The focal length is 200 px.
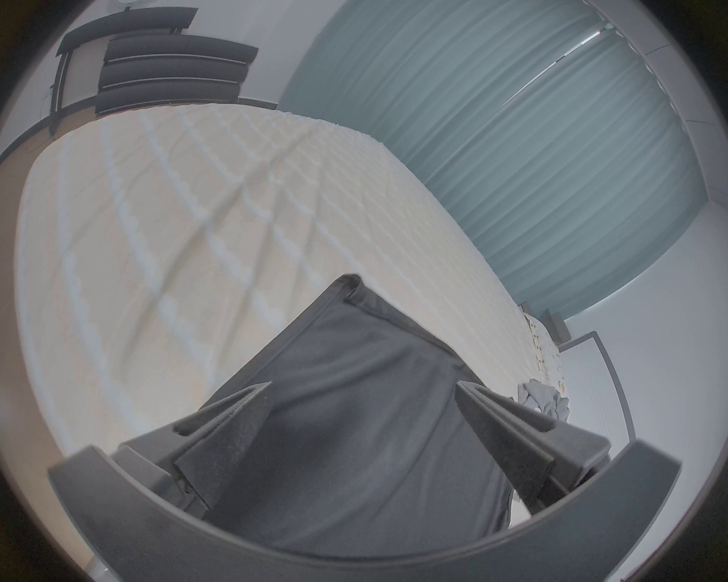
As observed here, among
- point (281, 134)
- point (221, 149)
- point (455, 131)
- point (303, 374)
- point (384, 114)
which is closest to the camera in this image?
point (303, 374)

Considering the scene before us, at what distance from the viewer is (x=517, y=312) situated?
1028mm

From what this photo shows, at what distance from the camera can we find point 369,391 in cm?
20.0

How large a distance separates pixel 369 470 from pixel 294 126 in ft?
2.346

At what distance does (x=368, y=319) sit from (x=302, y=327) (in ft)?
0.298

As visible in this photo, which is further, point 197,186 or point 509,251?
point 509,251

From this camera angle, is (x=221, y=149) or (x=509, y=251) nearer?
(x=221, y=149)

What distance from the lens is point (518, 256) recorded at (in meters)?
1.241

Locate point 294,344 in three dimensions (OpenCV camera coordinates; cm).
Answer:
(-6.5, 5.2, 17.9)

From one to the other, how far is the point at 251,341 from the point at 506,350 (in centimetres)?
73.1

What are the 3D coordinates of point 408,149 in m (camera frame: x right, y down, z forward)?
(0.339, -1.040, 1.235)

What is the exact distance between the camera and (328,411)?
0.164 m

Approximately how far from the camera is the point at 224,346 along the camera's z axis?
140mm

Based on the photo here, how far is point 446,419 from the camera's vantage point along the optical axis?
9.55 inches

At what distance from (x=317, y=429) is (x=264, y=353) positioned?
0.082m

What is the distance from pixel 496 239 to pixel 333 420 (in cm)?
159.0

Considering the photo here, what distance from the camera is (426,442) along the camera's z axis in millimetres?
204

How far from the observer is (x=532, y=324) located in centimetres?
107.1

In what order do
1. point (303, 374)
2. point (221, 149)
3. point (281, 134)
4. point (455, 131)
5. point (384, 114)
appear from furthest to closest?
point (384, 114)
point (455, 131)
point (281, 134)
point (221, 149)
point (303, 374)

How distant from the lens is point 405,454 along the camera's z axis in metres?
0.180

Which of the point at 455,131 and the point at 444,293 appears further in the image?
the point at 455,131

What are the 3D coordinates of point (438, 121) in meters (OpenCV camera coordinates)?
(0.523, -1.168, 1.043)

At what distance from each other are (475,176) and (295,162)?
132.4 cm
